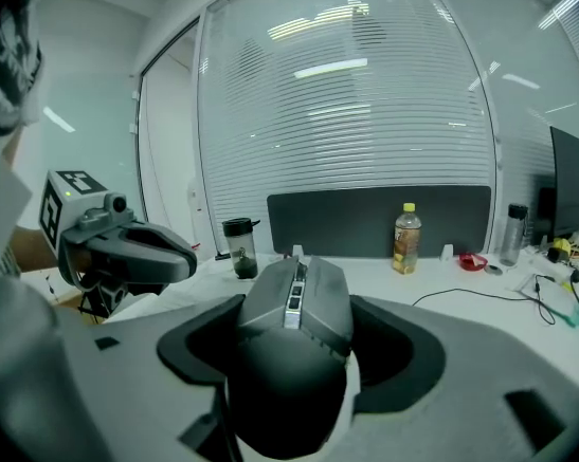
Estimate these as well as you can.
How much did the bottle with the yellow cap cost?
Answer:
Can't tell from the photo.
Quick sanity check: the dark computer mouse at column 294, row 316 more than 5 cm out from the camera? True or false?
Answer:
true
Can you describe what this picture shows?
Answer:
A gripper's jaws surround a dark computer mouse above a white desk with bottles, cables and a dark panel, in a room with glass partitions and blinds, while another gripper-like device is visible on the left.
Okay, how far behind the surface at column 291, row 276 does the surface at column 363, row 152 sit? Use centimetres. A rough figure will do. Tell me briefly.
Answer:
Something like 35 cm.
How far is the surface at column 343, row 218 from me, looking through this camera? Use centimetres. A rough figure will do. Tell me briefly.
Answer:
It's 52 cm away.
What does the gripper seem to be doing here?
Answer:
Apparently grasping a computer mouse.
Quick one: the surface at column 329, row 184 nearer the lens than the surface at column 155, row 135? True or false?
Answer:
true
